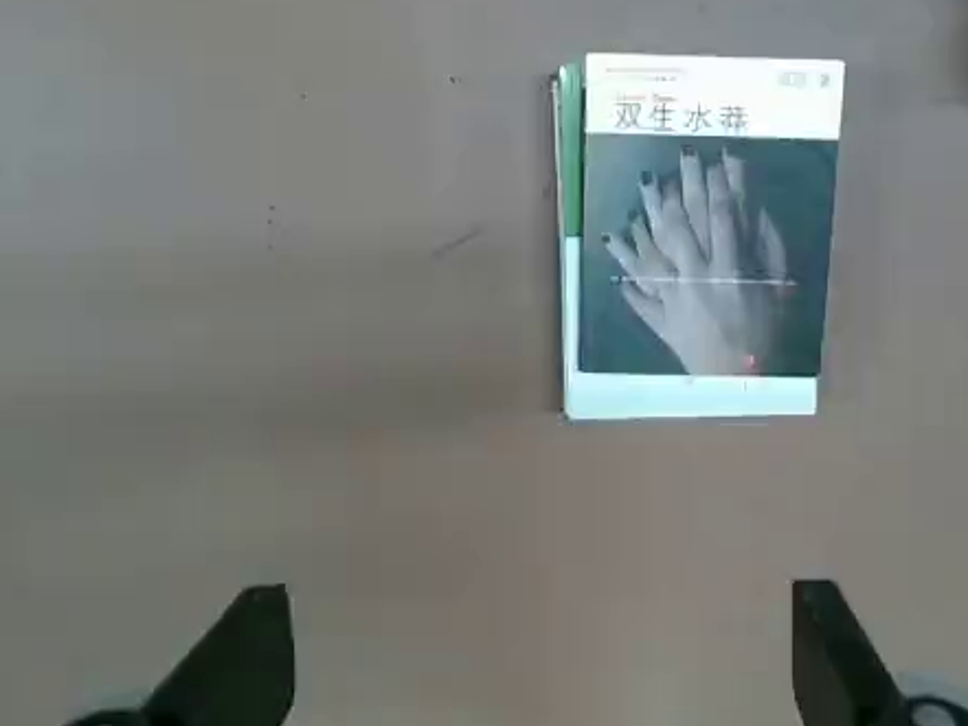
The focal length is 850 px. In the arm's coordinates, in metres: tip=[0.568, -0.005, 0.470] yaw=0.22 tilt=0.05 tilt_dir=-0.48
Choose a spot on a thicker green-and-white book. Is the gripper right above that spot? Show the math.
Thicker green-and-white book: at (569, 253)
Where the gripper would land: (562, 277)
Offset right in the picture: about 0.005 m
Offset up in the picture: about 0.016 m
Picture right, in the arm's axes = (cos(yaw), sin(yaw)) = (cos(0.22), sin(0.22)) = (0.976, 0.218)
Picture up, in the arm's axes = (-sin(yaw), cos(yaw)) = (-0.218, 0.976)
Move = offset right * picture right + offset up * picture up = 0.005 * (0.976, 0.218) + 0.016 * (-0.218, 0.976) = (0.001, 0.017) m
Goal = tip + move = (0.568, -0.005) + (0.001, 0.017) = (0.569, 0.012) m
Distance to move = sqrt(0.001^2 + 0.017^2) = 0.017 m
Lined up (within 0.02 m)? 0.017 < 0.02, so yes
